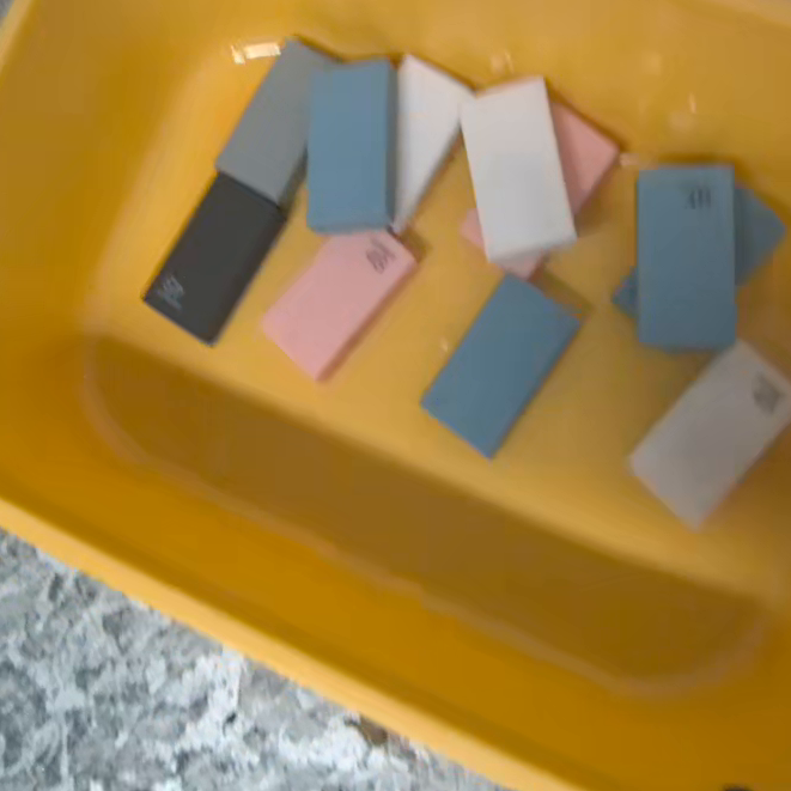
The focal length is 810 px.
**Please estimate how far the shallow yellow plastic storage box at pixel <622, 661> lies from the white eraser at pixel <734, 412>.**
They're about 7 cm apart.

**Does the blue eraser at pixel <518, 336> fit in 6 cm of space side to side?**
Yes.

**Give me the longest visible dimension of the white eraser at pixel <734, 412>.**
I'd put the white eraser at pixel <734, 412> at 4 cm.

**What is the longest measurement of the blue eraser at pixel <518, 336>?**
Somewhere around 4 cm.

